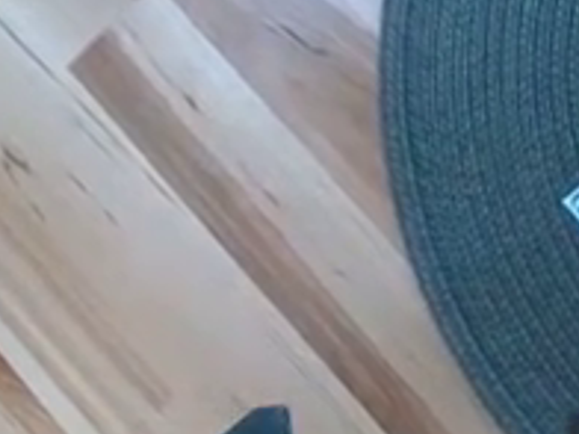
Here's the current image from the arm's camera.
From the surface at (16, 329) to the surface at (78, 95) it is 86 millimetres.
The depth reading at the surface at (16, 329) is 348 millimetres.
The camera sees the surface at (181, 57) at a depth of 341 millimetres.
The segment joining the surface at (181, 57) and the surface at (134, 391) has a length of 118 millimetres.
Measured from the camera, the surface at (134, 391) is 336 millimetres away.
